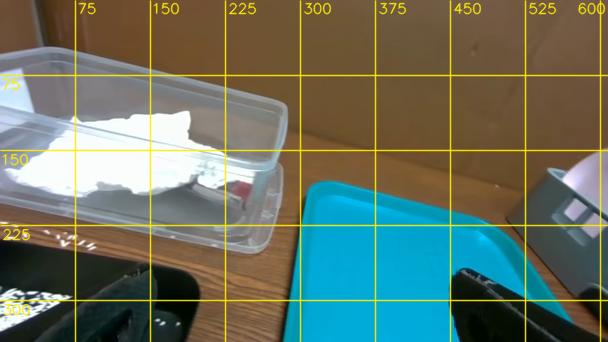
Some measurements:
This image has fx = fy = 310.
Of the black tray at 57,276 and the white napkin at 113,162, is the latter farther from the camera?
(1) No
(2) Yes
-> 2
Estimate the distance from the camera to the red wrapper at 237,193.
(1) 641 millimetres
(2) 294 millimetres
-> 2
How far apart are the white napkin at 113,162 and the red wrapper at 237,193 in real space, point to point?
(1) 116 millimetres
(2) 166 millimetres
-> 1
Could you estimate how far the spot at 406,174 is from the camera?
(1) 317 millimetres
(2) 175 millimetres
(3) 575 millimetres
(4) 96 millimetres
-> 3
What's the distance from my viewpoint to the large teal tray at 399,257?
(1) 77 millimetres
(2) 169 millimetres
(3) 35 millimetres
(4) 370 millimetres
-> 4
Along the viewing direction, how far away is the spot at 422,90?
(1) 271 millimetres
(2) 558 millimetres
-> 2
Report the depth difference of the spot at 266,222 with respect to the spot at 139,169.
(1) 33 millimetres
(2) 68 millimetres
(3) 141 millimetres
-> 2
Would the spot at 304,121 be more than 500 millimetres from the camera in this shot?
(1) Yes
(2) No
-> 1
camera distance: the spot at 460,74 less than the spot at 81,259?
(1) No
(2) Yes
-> 1
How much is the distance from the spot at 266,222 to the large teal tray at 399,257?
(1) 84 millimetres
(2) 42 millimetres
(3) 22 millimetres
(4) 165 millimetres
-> 4
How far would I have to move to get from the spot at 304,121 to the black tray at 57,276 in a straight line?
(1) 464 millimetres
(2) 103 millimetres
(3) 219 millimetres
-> 1
